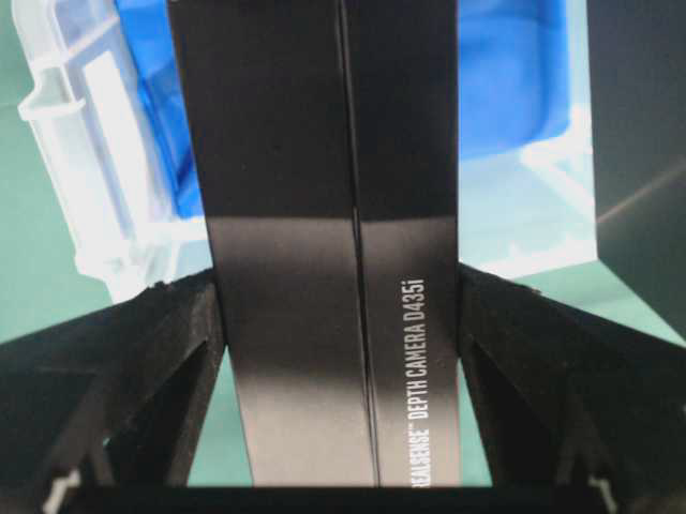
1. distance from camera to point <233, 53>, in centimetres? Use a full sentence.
Along the camera's viewing axis, point <233, 53> is 13.4 centimetres out.
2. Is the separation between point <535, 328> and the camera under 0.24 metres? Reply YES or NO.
YES
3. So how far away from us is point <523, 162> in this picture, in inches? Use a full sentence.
In this image, the depth of point <523, 162> is roughly 18.0 inches.
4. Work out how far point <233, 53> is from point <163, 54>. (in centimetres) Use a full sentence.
The distance separating point <233, 53> and point <163, 54> is roughly 31.1 centimetres.
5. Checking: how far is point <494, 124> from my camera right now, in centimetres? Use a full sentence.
Point <494, 124> is at a depth of 44.4 centimetres.
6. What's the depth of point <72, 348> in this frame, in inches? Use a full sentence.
Measured from the camera, point <72, 348> is 4.3 inches away.
